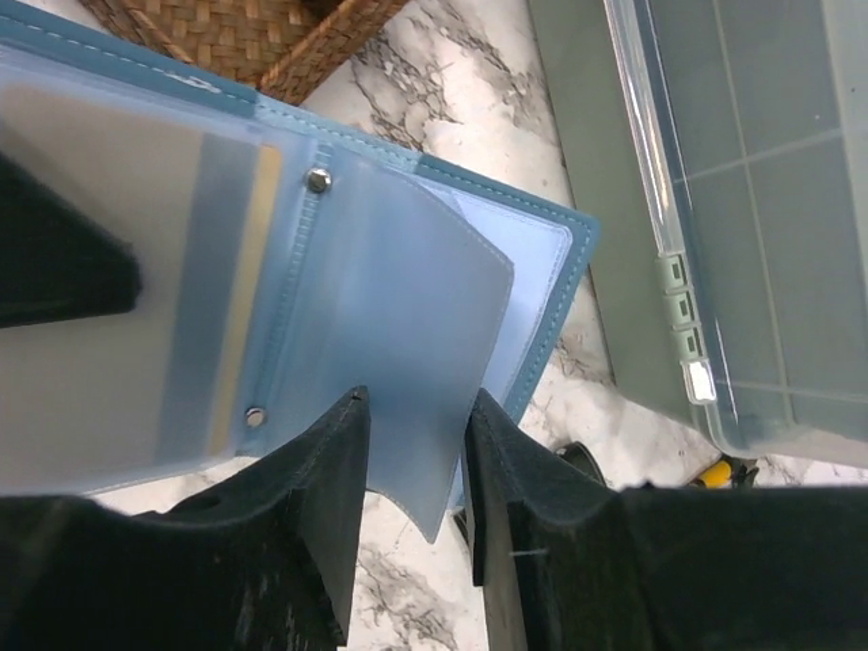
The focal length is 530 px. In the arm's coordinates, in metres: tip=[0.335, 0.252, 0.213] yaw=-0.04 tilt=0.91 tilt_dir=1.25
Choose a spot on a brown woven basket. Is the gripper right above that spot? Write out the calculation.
Brown woven basket: at (275, 46)
Spot straight below the gripper: (417, 399)
Offset right in the picture ≈ -0.030 m
Offset up in the picture ≈ 0.188 m
Picture right, in the arm's axes = (cos(yaw), sin(yaw)) = (cos(-0.04), sin(-0.04)) = (0.999, -0.040)
Picture up, in the arm's axes = (-sin(yaw), cos(yaw)) = (0.040, 0.999)
Move = offset right × picture right + offset up × picture up = -0.030 × (0.999, -0.040) + 0.188 × (0.040, 0.999) = (-0.022, 0.189) m
Target = tip + move = (0.335, 0.252) + (-0.022, 0.189) = (0.313, 0.441) m
Length of the move = √((-0.022)² + 0.189²) = 0.190 m
Lined up (within 0.02 m)? 0.190 ≥ 0.02, so no
